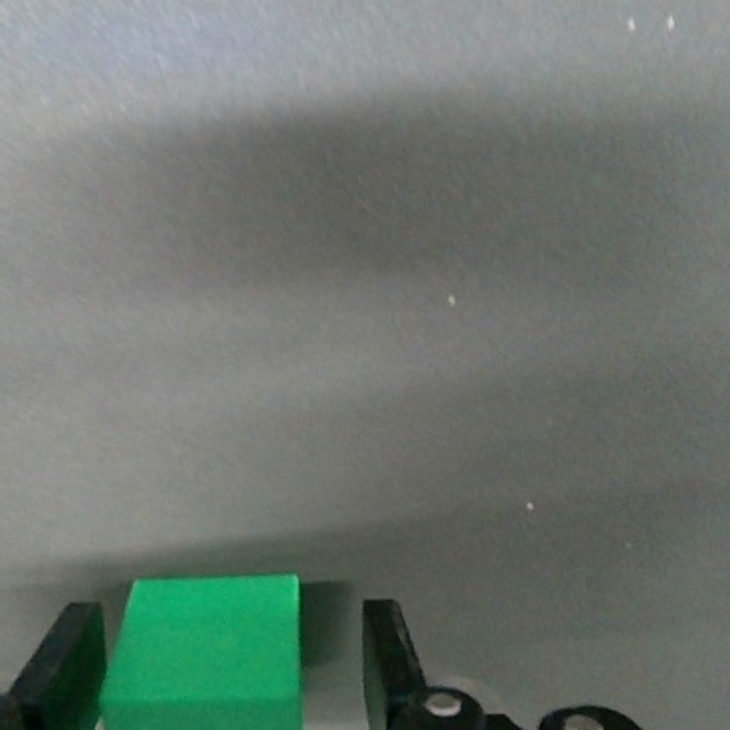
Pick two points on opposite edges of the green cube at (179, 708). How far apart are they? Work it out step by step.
Actual size ≈ 3.4 cm
Opposite edges: (101, 712), (301, 704)
Apparent size = √((301 − 101)² + (712 − 704)²) = 200 px
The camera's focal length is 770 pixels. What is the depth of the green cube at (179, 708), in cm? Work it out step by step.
Depth = focal length × actual size ÷ apparent size = 770 × 3.4 ÷ 200 = 13.1 cm
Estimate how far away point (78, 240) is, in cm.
13.5
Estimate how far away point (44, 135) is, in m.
0.13
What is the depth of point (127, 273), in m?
0.14
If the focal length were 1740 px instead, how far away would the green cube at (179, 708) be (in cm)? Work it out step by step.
Depth = focal length × actual size ÷ apparent size = 1740 × 3.4 ÷ 200 = 29.6 cm
